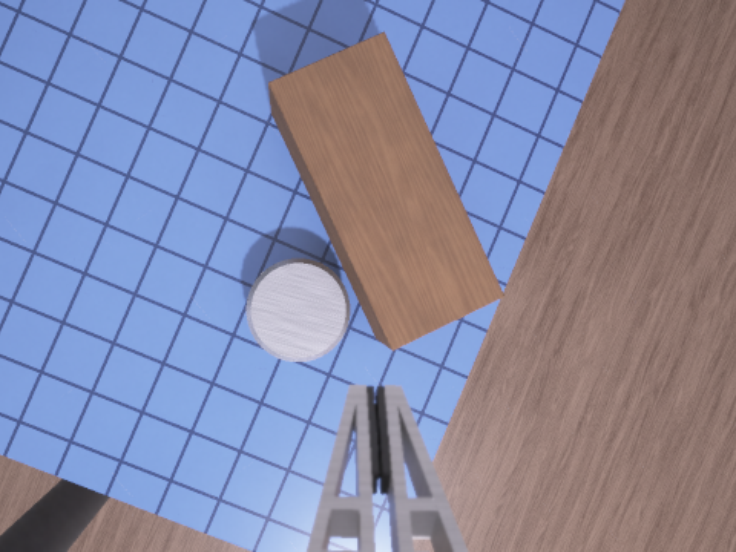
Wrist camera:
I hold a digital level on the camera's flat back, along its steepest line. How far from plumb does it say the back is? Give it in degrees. 82
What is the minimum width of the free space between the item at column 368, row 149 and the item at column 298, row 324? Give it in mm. 8
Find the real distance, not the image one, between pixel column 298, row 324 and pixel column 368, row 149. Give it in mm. 148
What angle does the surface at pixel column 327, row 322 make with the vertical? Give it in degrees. 90
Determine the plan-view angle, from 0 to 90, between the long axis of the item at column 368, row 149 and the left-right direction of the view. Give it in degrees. 65
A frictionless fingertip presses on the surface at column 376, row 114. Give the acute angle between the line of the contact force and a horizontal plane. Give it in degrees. 90
